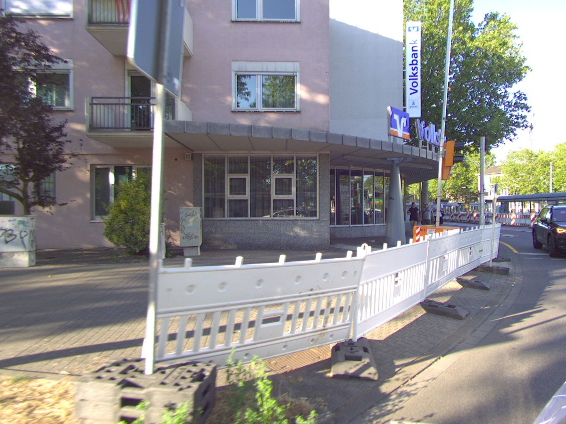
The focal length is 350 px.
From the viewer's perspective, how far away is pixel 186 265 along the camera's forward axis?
26.7ft

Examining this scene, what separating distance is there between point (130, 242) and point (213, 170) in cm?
363

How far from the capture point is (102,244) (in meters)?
11.2

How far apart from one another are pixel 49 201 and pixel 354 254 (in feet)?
31.3

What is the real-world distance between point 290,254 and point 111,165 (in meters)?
6.41

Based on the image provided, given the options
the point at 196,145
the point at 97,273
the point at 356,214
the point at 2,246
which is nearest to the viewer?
the point at 97,273

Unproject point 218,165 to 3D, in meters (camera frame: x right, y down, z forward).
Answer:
(-2.07, -1.46, 11.34)

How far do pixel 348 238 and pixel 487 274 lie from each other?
6703 mm

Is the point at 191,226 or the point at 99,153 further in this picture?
the point at 99,153

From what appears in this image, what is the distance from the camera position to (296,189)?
1133 centimetres

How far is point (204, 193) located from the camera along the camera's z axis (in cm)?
1121

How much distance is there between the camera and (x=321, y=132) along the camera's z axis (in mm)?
9503

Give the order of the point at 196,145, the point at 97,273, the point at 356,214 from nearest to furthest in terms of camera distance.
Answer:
the point at 97,273 → the point at 196,145 → the point at 356,214

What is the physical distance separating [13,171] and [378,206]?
538 inches

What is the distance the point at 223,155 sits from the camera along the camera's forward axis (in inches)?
447

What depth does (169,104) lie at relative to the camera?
238 cm

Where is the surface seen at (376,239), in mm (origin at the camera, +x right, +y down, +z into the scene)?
(3848, 1083, 14332)

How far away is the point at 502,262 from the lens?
9.73 m

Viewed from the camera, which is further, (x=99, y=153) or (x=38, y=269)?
(x=99, y=153)

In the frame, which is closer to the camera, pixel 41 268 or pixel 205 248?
pixel 41 268

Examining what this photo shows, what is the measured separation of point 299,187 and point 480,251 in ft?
17.8

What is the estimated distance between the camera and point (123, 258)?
8973 mm

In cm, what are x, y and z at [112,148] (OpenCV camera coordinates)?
(-533, -193, 1113)
